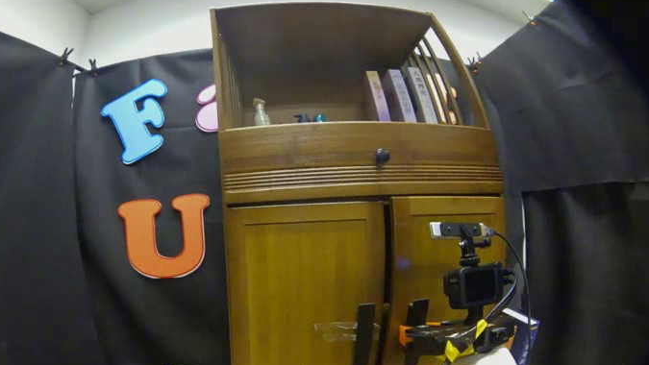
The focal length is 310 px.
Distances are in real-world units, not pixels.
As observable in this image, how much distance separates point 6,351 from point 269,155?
863mm

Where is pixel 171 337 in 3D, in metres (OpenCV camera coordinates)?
(-0.489, 0.589, 0.809)

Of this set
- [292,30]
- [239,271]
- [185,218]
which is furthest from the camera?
[185,218]

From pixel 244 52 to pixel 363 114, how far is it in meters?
0.42

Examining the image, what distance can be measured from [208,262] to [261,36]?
799mm

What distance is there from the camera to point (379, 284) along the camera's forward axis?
0.51m

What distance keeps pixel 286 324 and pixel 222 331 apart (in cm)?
52.8

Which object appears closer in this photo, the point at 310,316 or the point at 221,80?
the point at 310,316

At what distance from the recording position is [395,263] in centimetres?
51.7

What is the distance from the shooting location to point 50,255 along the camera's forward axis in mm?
601

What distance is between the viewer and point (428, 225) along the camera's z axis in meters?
0.54

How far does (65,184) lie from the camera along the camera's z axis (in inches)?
28.75

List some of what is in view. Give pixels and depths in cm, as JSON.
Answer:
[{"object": "shoe cabinet", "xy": [357, 212], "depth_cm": 52.1}]

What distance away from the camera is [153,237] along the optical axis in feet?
2.83

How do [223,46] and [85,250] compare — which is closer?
[223,46]

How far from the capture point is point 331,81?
0.97 metres

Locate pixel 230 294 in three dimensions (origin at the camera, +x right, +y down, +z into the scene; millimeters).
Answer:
(-155, 216, 472)

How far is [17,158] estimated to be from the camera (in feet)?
1.81
